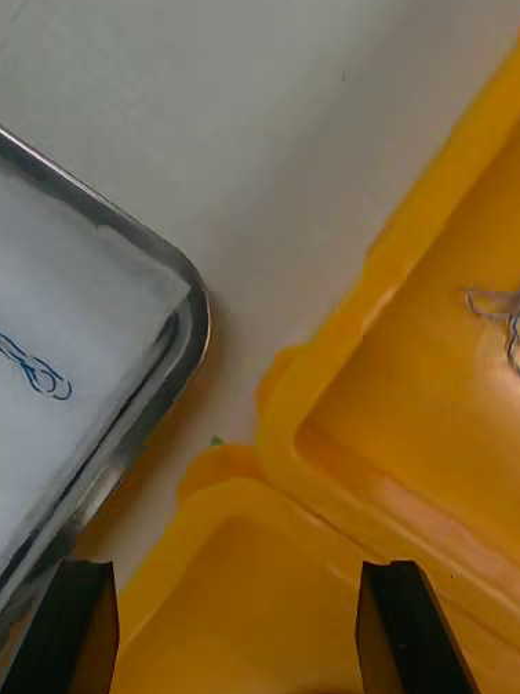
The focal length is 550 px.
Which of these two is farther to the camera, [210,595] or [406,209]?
[210,595]

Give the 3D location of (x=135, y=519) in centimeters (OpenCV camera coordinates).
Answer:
(-6.2, 8.6, 27.5)

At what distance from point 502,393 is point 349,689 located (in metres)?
0.17

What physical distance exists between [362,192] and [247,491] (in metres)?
0.15

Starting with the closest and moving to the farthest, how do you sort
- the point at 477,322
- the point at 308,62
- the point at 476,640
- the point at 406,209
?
the point at 406,209 → the point at 476,640 → the point at 308,62 → the point at 477,322

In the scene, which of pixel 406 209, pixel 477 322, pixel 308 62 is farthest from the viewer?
pixel 477 322

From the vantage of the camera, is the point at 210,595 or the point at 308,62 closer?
the point at 308,62

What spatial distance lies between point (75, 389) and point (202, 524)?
0.10 m

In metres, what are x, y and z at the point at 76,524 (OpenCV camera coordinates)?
(-0.080, 0.078, 0.240)

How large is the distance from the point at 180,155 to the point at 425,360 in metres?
0.16

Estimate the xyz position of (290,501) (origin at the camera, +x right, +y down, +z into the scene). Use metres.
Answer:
(0.011, 0.058, 0.209)

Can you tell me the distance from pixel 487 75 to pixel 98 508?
27.5 cm

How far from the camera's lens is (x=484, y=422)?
0.28m

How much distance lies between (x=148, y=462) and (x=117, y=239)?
113mm

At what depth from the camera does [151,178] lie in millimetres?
254

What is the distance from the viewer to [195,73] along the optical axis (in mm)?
248

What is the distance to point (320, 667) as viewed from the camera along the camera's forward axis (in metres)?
0.29

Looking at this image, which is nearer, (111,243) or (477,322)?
(111,243)

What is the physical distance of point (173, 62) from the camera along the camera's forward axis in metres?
0.25

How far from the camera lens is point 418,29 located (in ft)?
0.84

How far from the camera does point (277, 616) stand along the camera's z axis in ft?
0.93

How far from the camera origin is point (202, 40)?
246 mm

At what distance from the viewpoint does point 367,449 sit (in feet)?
0.91
